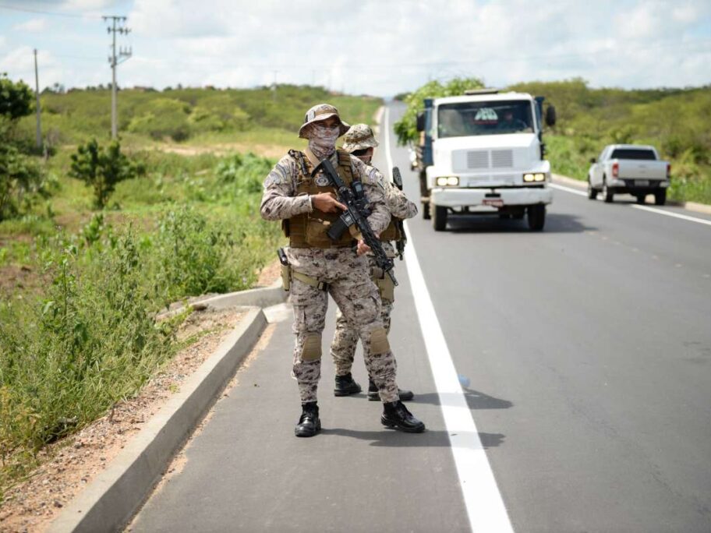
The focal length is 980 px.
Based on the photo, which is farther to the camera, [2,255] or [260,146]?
[260,146]

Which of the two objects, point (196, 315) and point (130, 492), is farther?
point (196, 315)

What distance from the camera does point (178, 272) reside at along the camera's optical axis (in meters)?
11.4

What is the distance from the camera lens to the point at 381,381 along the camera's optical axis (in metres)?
6.11

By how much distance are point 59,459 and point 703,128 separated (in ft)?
156

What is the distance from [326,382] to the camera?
749 cm

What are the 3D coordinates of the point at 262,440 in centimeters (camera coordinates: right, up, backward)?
(-57, -106, -598)

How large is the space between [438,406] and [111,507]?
273cm

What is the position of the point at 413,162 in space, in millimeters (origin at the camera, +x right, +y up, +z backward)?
(1648, 2954, -27841)

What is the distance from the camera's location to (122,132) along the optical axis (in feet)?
244

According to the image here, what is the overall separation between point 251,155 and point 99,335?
31.6m

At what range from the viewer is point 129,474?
16.0 ft

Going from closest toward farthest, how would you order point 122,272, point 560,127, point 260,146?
point 122,272
point 260,146
point 560,127

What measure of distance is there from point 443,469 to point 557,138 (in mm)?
63770

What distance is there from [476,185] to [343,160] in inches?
505

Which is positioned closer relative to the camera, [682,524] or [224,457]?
[682,524]

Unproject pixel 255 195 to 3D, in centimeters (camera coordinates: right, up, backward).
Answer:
(-292, 208, -2853)

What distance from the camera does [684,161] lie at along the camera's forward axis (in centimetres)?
4292

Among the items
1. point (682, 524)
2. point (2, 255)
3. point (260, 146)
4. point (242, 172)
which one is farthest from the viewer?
point (260, 146)

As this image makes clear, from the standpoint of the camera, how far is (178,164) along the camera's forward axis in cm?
4338

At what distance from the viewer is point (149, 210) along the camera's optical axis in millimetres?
24916

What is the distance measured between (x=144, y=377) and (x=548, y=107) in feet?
43.8

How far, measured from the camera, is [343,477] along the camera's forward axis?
5242mm
